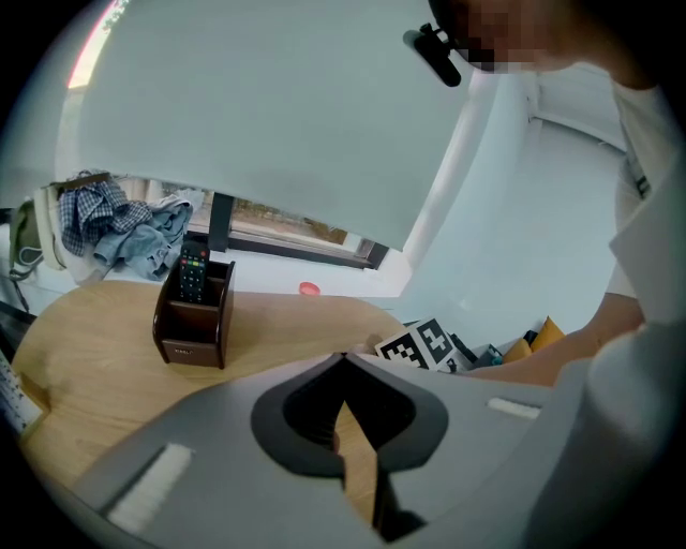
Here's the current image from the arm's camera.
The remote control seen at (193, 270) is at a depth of 19.5 centimetres.
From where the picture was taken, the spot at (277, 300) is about 40.4 centimetres away.
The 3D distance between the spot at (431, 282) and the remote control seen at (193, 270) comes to 122.5 centimetres.
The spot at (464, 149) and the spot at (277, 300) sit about 115.6 centimetres from each other.
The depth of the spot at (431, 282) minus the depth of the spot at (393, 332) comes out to 58.1 centimetres.
